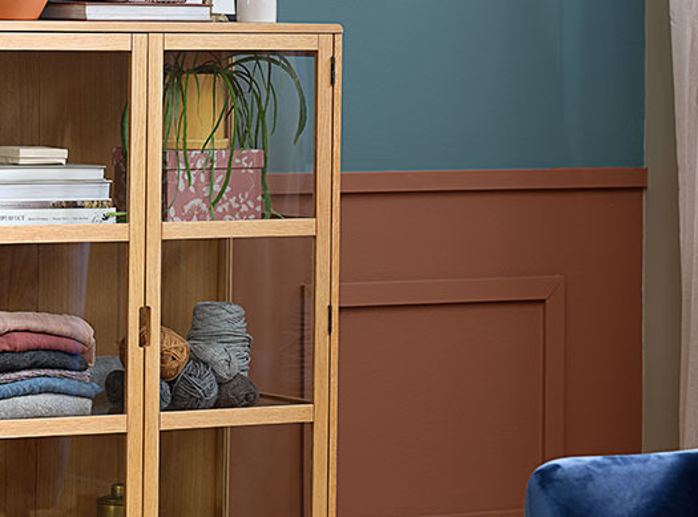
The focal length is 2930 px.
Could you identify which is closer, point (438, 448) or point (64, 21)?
point (64, 21)

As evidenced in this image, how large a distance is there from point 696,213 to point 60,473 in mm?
1765

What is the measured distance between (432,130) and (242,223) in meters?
1.11

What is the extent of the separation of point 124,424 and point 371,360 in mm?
1172

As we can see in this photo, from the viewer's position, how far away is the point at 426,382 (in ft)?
22.3

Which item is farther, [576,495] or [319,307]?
[319,307]

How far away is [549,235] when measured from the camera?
6.97 m

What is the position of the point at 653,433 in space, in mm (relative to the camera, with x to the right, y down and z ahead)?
(742, 428, 7142)

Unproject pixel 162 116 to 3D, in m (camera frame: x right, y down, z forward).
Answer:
(-0.36, -0.27, 5.59)

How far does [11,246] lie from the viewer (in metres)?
5.45

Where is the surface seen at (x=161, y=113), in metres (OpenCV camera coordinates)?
(-0.36, -0.28, 5.58)

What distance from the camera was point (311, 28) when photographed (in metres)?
5.82

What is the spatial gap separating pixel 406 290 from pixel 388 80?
1.58ft

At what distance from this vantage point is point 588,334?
278 inches

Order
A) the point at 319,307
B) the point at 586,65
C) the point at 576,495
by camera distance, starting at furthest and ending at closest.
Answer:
the point at 586,65 → the point at 319,307 → the point at 576,495

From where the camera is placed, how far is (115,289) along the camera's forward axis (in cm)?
559

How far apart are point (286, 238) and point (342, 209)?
751mm

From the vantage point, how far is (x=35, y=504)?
18.3 ft

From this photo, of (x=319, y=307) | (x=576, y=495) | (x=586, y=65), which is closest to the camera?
(x=576, y=495)

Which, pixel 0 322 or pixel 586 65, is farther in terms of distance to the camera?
pixel 586 65

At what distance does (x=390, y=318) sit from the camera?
6701 millimetres

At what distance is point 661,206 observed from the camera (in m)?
7.06

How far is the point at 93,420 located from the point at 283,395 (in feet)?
1.60
